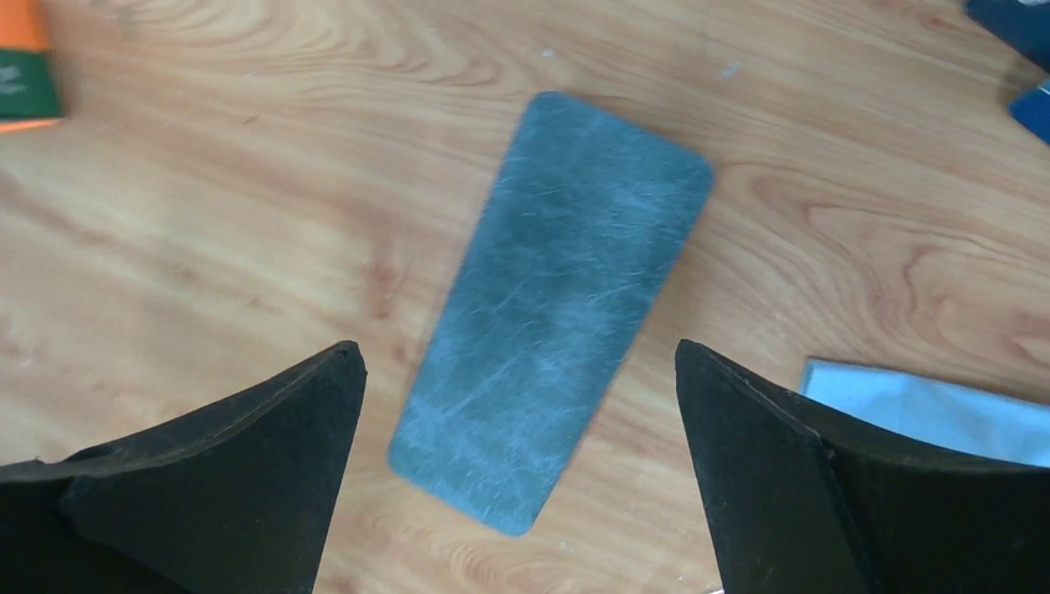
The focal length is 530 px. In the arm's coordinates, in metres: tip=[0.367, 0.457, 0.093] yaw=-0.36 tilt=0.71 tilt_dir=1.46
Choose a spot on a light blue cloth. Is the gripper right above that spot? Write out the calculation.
Light blue cloth: pixel (982, 423)
Where the gripper would land: (527, 324)
Error right in the image ≈ 0.154 m
Error up in the image ≈ -0.034 m
Image right, in the arm's axes = (cos(yaw), sin(yaw)) = (cos(-0.36), sin(-0.36)) = (0.936, -0.352)
Image up, in the arm's axes = (-sin(yaw), cos(yaw)) = (0.352, 0.936)
Move = error right × image right + error up × image up = 0.154 × (0.936, -0.352) + (-0.034) × (0.352, 0.936) = (0.132, -0.086) m
New position = tip + move = (0.367, 0.457) + (0.132, -0.086) = (0.499, 0.371) m
Length of the move = √(0.132² + (-0.086)²) = 0.158 m
Lined up (within 0.02 m)? 0.158 ≥ 0.02, so no
